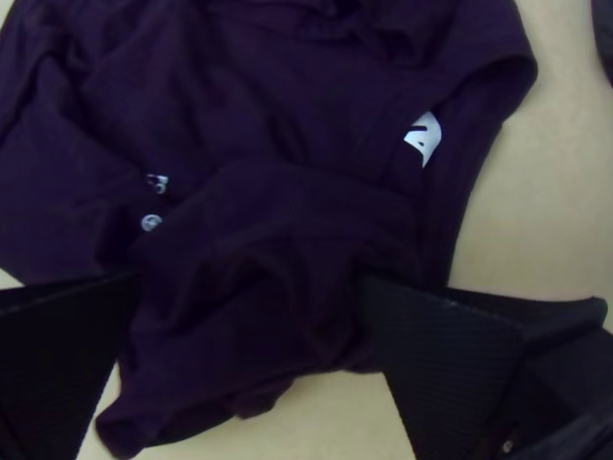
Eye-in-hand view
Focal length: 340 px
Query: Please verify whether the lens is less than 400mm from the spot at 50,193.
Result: yep
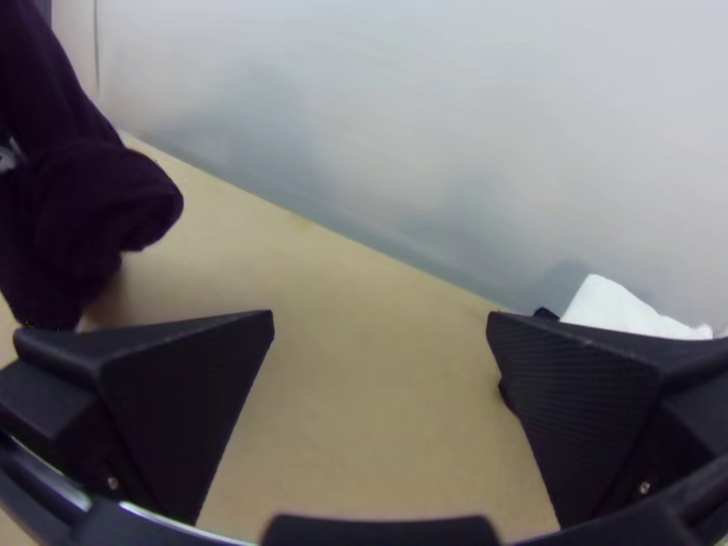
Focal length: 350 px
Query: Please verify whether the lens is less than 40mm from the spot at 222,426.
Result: nope
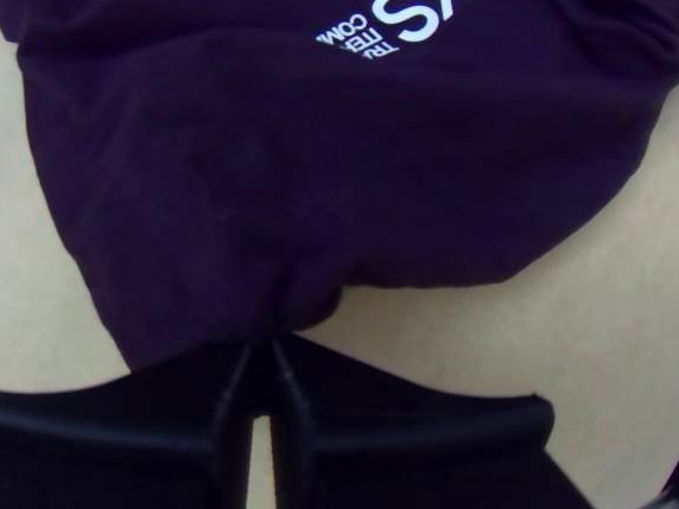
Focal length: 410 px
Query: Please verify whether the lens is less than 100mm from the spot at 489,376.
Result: nope
